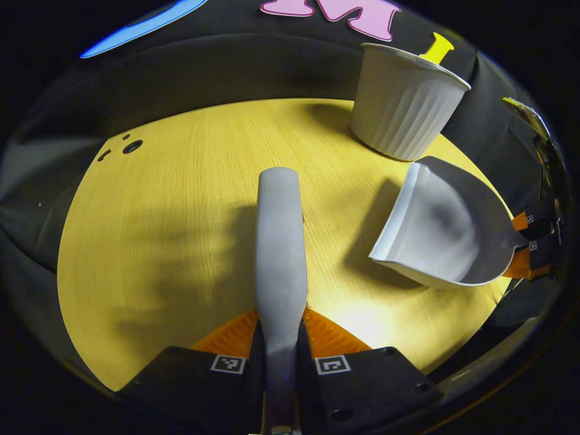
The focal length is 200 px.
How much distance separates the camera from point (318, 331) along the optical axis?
0.097m

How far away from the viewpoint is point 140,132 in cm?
30.9

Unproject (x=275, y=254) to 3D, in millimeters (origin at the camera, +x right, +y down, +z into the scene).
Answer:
(-8, 25, 111)

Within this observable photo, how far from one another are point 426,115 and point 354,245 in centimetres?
26.2

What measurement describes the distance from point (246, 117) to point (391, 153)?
301mm

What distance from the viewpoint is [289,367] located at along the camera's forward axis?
0.078m

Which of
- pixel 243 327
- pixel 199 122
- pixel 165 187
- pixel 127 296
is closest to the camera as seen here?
pixel 243 327

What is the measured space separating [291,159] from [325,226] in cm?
13.1

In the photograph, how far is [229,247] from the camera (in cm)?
19.8

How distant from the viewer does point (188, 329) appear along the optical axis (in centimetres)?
14.4

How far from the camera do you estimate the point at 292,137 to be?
318 mm

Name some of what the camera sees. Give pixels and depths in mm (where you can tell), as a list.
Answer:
- yellow desktop (168, 242): 191 mm
- small grey broom (278, 242): 115 mm
- dustpan (440, 233)
- white ribbed bin (403, 102): 206 mm

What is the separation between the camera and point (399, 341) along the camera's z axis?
0.503ft

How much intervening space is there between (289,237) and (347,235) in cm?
12.4

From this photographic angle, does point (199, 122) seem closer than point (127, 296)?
No

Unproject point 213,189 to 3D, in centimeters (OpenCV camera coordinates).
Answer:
(-10.2, -4.3, 24.1)

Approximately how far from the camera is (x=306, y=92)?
0.399 metres

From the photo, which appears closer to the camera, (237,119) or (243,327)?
(243,327)
